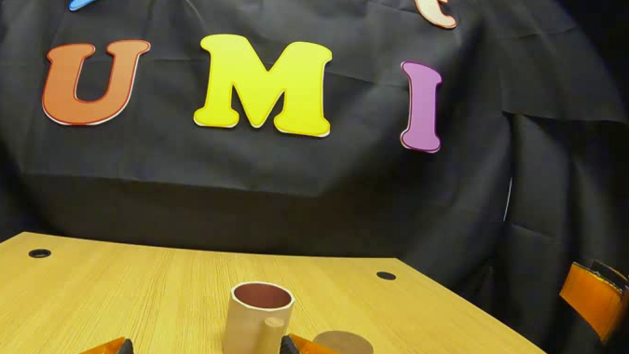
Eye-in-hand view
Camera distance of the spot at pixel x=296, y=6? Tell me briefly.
The distance from the camera to the spot at pixel x=296, y=6 is 724 millimeters.
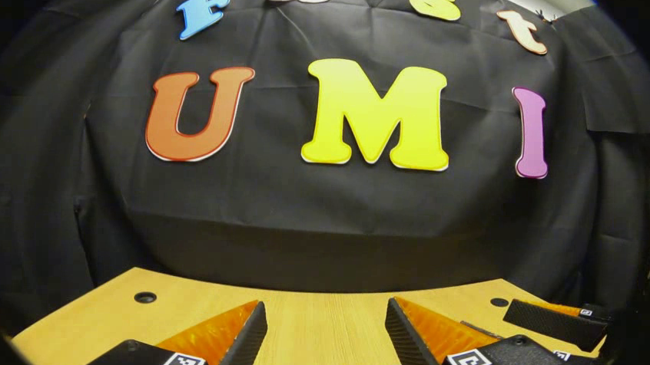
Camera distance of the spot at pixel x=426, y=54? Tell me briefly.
The distance from the camera to the spot at pixel x=426, y=54 is 518 millimeters.
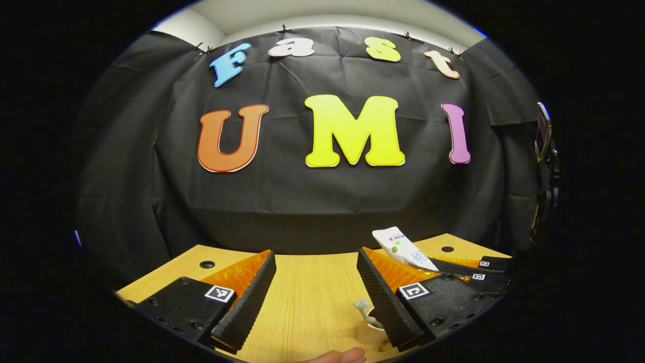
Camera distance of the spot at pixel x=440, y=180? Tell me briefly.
The distance from the camera to the spot at pixel x=440, y=180 is 502 millimeters.
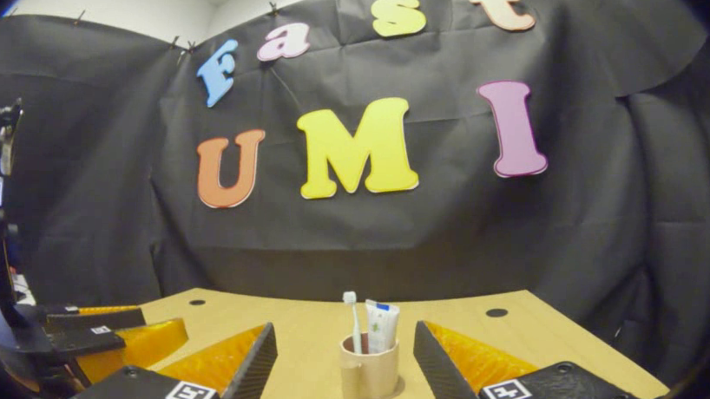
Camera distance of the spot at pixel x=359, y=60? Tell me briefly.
The distance from the camera to the spot at pixel x=359, y=60 is 851 millimeters.
